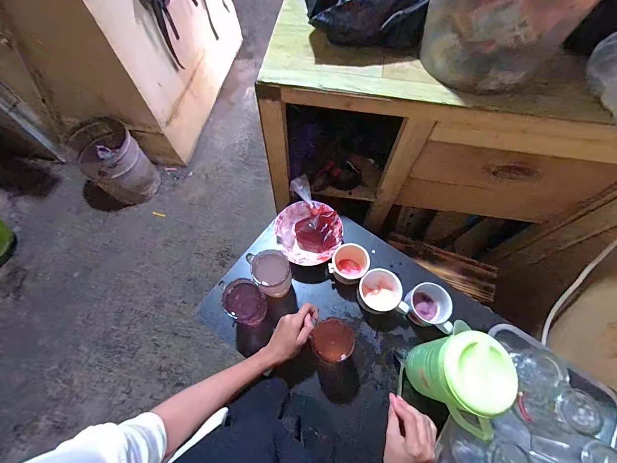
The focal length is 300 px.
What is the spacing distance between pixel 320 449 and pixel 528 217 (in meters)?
0.771

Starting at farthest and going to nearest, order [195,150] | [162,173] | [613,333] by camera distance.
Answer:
[195,150] > [162,173] > [613,333]

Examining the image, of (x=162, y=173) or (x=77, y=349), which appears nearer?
(x=77, y=349)

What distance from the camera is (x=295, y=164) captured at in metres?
0.761

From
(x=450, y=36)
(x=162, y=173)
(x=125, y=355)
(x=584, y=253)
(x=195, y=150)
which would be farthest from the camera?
(x=195, y=150)

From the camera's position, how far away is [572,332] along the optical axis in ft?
2.304

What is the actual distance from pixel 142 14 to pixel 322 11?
115.2 cm

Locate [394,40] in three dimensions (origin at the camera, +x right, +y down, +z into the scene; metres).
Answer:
(0.155, -0.342, 0.535)

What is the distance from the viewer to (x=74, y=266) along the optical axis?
1406 millimetres

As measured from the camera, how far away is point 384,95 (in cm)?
52.2

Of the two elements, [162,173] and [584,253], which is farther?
[162,173]

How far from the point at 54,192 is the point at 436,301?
1793 millimetres

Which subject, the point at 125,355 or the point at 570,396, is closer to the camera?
the point at 570,396

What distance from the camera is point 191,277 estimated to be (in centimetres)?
137.3

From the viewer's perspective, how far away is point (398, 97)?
0.521 m

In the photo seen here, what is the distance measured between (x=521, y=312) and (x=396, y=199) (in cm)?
50.1

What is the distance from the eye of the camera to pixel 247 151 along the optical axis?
1.690 m

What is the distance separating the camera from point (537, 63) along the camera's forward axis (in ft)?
1.516

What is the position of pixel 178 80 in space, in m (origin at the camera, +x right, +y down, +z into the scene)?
(-0.664, -0.772, 1.522)

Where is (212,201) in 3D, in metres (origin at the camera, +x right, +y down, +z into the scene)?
(-0.507, -0.156, 1.579)

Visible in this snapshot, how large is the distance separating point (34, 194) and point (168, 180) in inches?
29.03

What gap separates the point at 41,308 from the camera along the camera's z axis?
134.1 cm

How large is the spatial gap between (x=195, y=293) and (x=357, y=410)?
997 millimetres
